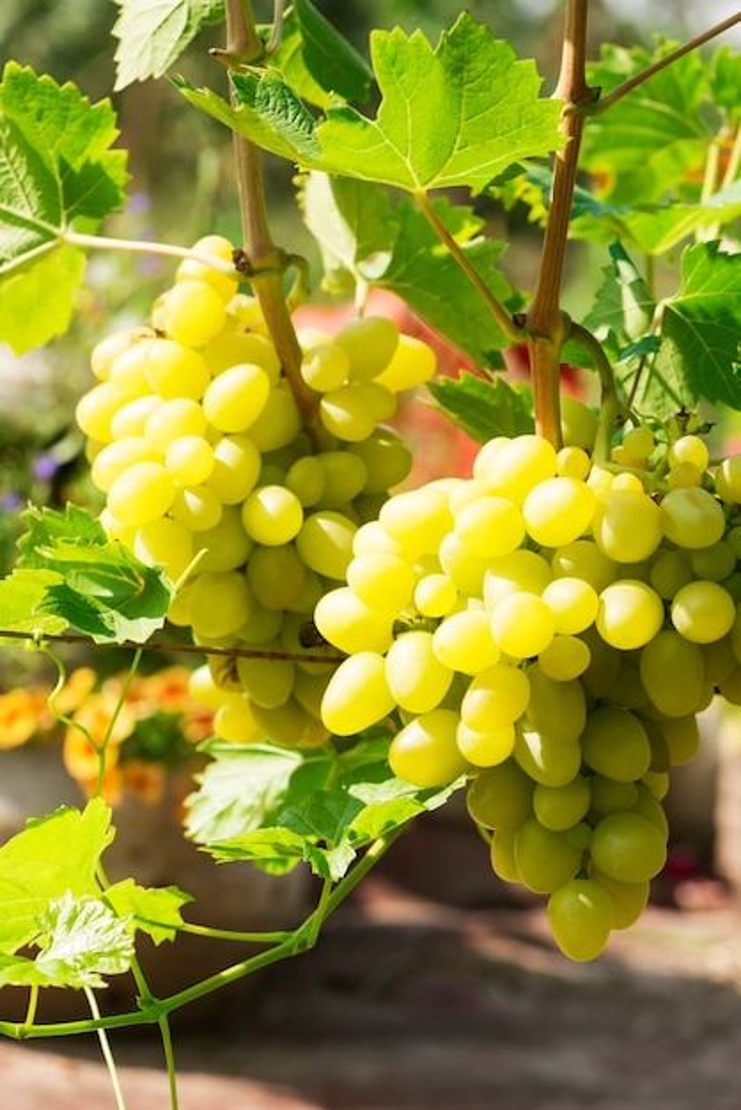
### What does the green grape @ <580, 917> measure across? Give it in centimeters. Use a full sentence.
The width of the green grape @ <580, 917> is 2.0 centimeters.

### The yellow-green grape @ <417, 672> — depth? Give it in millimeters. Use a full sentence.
The distance from the camera to the yellow-green grape @ <417, 672> is 633 millimeters.

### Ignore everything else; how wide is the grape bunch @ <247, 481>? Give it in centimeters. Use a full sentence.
To fit around the grape bunch @ <247, 481>, the fingers should spread 10.8 centimeters.

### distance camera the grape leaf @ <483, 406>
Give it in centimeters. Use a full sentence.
The distance between the lens and the grape leaf @ <483, 406> is 74.2 centimeters.

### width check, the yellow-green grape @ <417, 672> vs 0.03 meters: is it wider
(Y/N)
N

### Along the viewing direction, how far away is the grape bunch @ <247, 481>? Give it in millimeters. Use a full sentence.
The range from the camera to the grape bunch @ <247, 481> is 711 millimeters.

